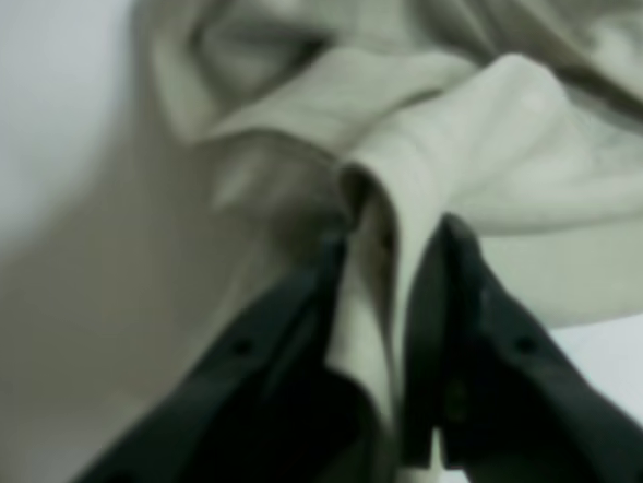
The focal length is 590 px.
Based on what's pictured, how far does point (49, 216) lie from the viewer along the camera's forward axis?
10.35 inches

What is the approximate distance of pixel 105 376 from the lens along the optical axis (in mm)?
242

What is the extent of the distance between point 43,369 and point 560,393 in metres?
0.227

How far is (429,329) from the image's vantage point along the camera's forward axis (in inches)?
3.95

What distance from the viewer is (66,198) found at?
26.4 centimetres

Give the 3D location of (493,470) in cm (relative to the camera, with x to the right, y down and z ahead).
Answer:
(2.6, 3.4, 8.5)

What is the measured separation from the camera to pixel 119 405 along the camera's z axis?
0.237 meters

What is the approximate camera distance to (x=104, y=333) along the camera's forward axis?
0.808ft

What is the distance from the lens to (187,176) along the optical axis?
0.825ft

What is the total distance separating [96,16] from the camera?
0.284 m

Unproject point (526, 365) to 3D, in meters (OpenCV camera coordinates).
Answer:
(0.028, 0.017, 0.077)

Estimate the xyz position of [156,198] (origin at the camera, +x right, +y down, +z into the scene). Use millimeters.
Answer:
(-66, -17, 255)

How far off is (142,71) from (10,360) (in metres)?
0.131

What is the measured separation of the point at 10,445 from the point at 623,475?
0.245 metres

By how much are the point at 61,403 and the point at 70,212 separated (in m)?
0.078

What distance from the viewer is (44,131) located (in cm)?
27.3
